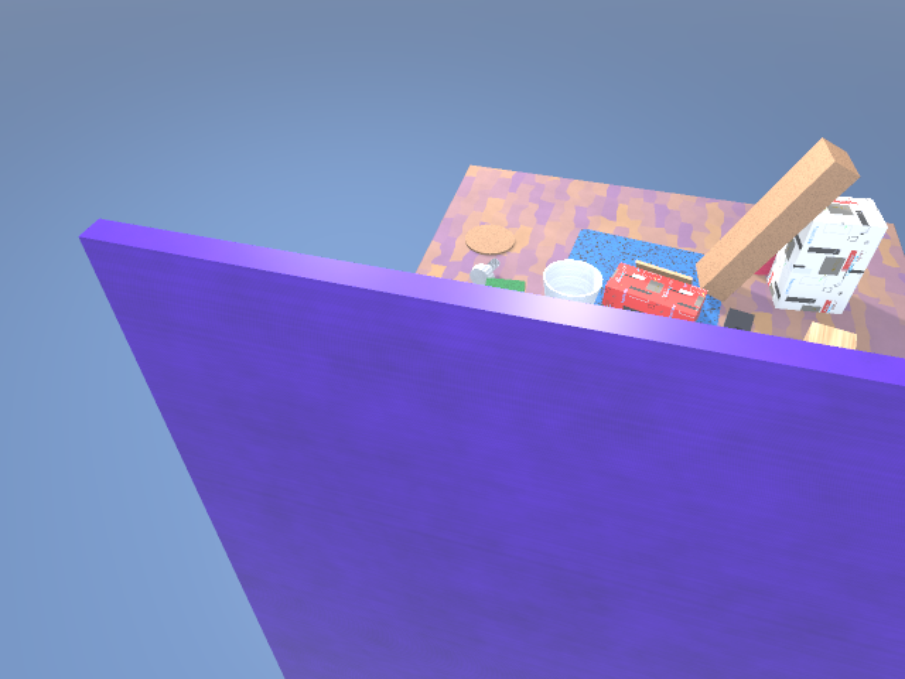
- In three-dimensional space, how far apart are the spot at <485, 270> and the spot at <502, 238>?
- 14.2 cm
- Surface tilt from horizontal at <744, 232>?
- 64 deg
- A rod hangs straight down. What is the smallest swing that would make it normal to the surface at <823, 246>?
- 90 deg
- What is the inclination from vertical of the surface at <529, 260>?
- 90 deg
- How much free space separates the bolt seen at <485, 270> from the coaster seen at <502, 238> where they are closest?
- 4.2 cm
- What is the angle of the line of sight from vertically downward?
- 46 deg
